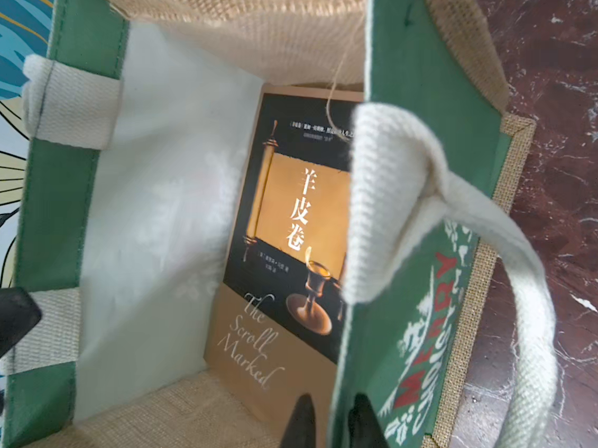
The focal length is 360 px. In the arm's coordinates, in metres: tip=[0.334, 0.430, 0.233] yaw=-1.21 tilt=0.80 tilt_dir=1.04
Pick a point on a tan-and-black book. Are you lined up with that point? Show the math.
Tan-and-black book: pixel (296, 225)
Going straight down, the gripper lands at: (395, 371)
Offset right in the picture ≈ -0.090 m
Offset up in the picture ≈ 0.059 m
Picture right, in the arm's axes = (cos(yaw), sin(yaw)) = (cos(-1.21), sin(-1.21)) = (0.353, -0.936)
Picture up, in the arm's axes = (-sin(yaw), cos(yaw)) = (0.936, 0.353)
Move = offset right × picture right + offset up × picture up = -0.090 × (0.353, -0.936) + 0.059 × (0.936, 0.353) = (0.023, 0.105) m
Target = tip + move = (0.334, 0.430) + (0.023, 0.105) = (0.357, 0.535) m
Length of the move = √(0.023² + 0.105²) = 0.107 m
Lined up (within 0.02 m)? 0.107 ≥ 0.02, so no
